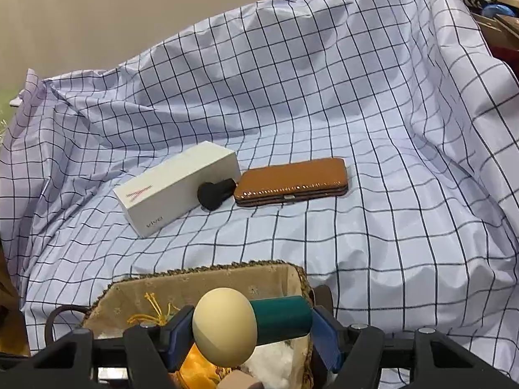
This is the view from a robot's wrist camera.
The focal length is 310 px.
[INFO] breadth of the ball located at column 225, row 329 (centimeters): 2.6
[INFO] camera-to-ball located at column 225, row 329 distance (centimeters): 11.4
